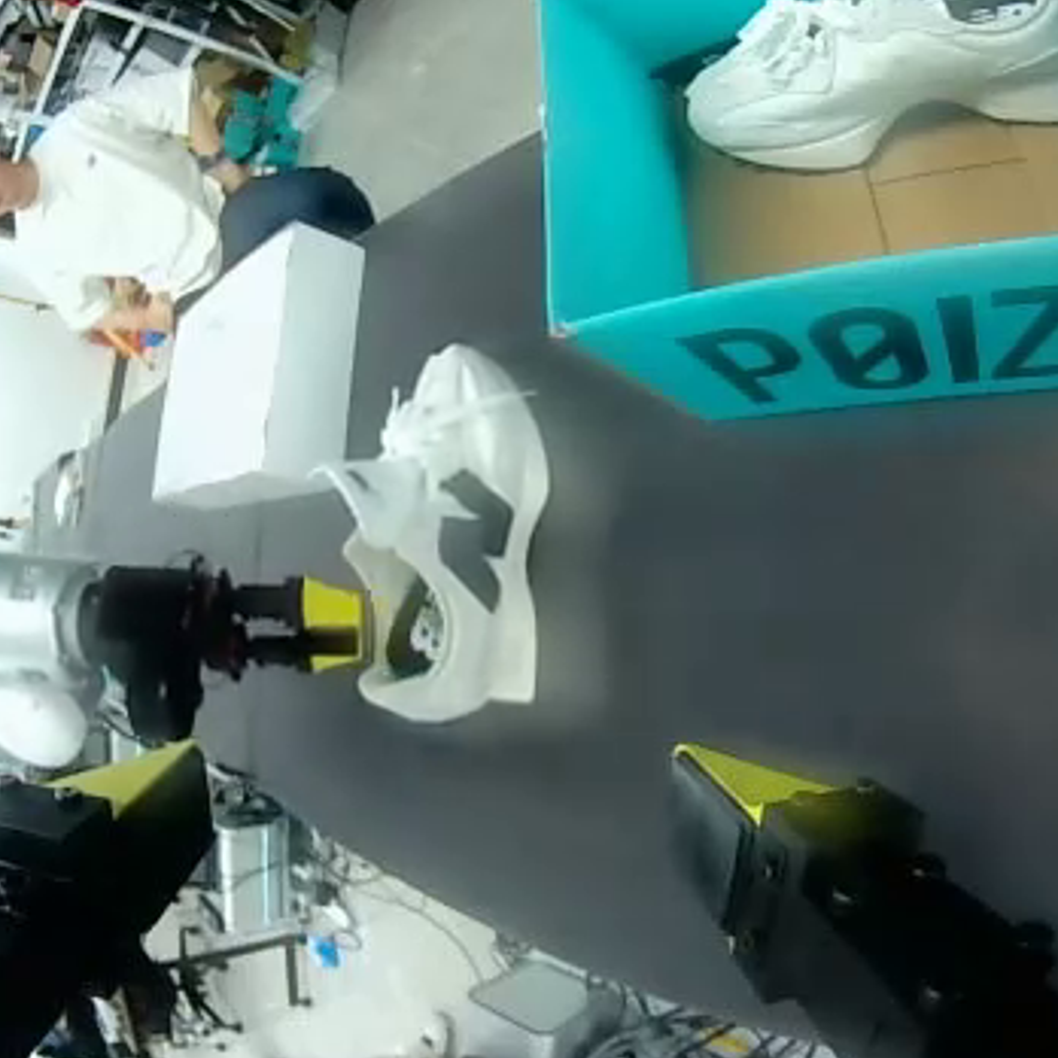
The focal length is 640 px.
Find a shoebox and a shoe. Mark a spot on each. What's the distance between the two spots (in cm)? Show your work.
Shoebox: pixel (688, 302), depth ≈ 22.8 cm
Shoe: pixel (451, 500), depth ≈ 44.7 cm
Gap in the image plane ≈ 11.5 cm
Depth gap = 44.7 − 22.8 = 21.9 cm
Straight-line distance = √(gap in the image plane² + depth gap²) = √(11.5² + 21.9²) = 24.7 cm
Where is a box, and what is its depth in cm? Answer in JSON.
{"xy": [262, 357], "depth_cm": 65.0}
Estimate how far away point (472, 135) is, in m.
1.80
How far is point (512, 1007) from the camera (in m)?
0.97
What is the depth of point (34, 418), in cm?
387.2
